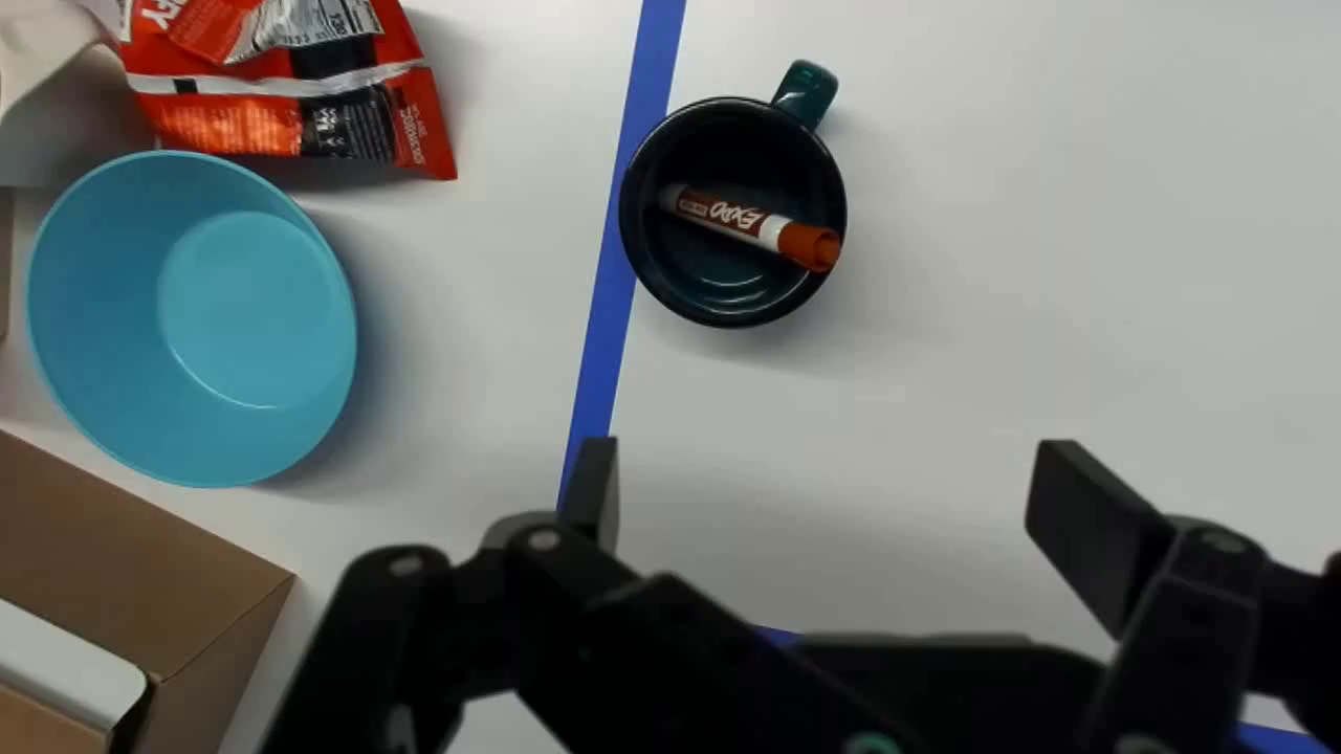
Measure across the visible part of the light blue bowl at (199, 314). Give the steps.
True span ≈ 18.0 cm
Opposite edges: (186, 486), (196, 152)
Span in the image = √((196 - 186)² + (486 - 152)²) = 334 px
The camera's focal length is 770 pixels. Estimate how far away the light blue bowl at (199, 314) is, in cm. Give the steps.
Depth = focal length × true span / span in the image = 770 × 18.0 / 334 = 41.5 cm
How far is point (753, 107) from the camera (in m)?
0.337
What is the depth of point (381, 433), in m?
0.471
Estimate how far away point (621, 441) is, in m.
0.465
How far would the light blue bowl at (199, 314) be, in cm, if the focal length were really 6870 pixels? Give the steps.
Depth = focal length × true span / span in the image = 6870 × 18.0 / 334 = 370.2 cm
